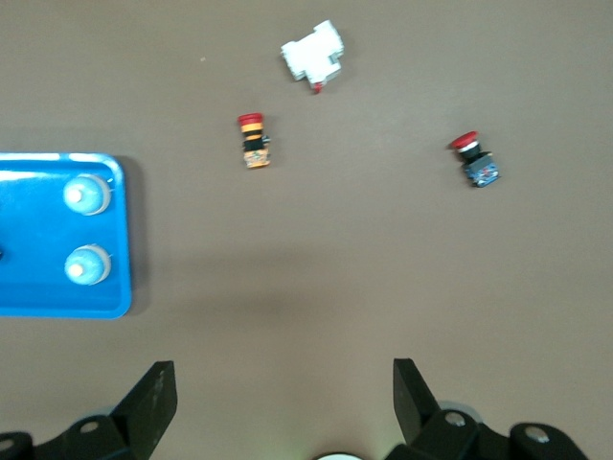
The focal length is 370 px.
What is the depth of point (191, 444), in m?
0.654
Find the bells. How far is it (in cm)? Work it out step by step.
Position in the image: (83, 193)
Edge pixels: (86, 174), (86, 215)
Size in pixels = 215 - 174 = 41 px
Real size ≈ 6.2 cm
Distance from the camera = focal length · real size / size in pixels = 370 · 6.2 / 41 = 56.0 cm
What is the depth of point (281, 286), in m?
0.602
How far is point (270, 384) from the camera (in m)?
0.628
